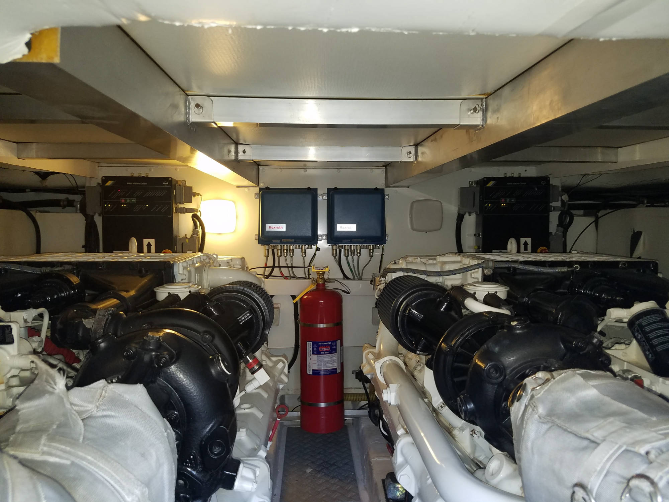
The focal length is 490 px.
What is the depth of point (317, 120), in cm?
124.1
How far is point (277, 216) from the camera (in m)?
2.15
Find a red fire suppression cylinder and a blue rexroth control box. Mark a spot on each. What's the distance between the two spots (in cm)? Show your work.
Red fire suppression cylinder: at (321, 358), depth ≈ 207.6 cm
Blue rexroth control box: at (356, 216), depth ≈ 216.4 cm
Offset in the image plane ≈ 62.5 cm
Depth offset = 216.4 - 207.6 = 8.8 cm
Straight-line distance = √(offset in the image plane² + depth offset²) = √(62.5² + 8.8²) = 63.1 cm
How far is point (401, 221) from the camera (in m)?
2.24
